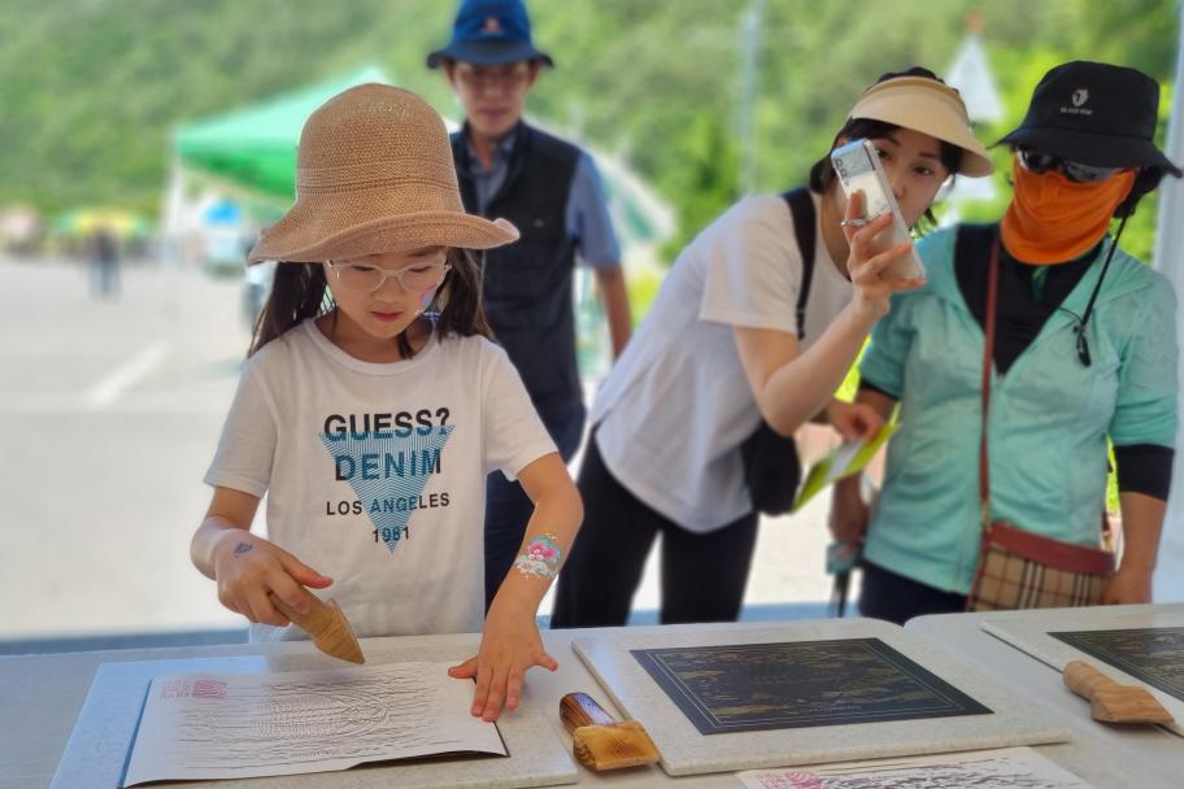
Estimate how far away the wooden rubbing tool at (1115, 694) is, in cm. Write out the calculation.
Opposite edges: (1061, 673), (1172, 722)
Actual span across the view ≈ 13.0 cm
Span in pixels = √((1172 − 1061)² + (722 − 673)²) = 121 px
Focal length ≈ 1120 px
Depth = focal length × actual span / span in pixels = 1120 × 13.0 / 121 = 120.3 cm
